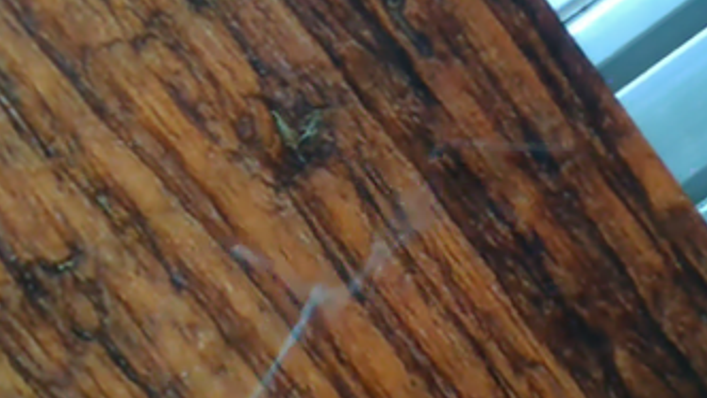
Camera-to-pixel x=179, y=371 range? Use centimeters. A rough figure will do.
Around 27 cm
Does the gap between the lens and pixel x=258, y=192 exceed 10 cm?
Yes
How far is pixel x=348, y=81 away from pixel x=258, y=192? Use centimeters. A rough figure will do.
Around 4 cm
